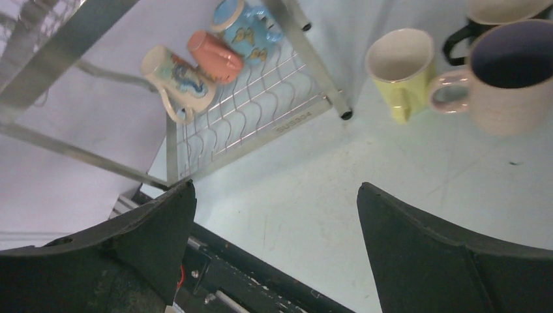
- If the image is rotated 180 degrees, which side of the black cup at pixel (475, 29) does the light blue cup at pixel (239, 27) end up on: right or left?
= right
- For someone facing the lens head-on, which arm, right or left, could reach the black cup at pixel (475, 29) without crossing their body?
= left
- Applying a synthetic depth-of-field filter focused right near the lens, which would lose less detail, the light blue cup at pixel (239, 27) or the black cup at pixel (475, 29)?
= the black cup
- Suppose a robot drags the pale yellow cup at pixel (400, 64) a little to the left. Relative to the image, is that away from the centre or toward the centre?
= toward the centre
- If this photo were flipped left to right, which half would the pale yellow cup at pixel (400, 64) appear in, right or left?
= left
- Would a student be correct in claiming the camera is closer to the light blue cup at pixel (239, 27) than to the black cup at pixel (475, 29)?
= no
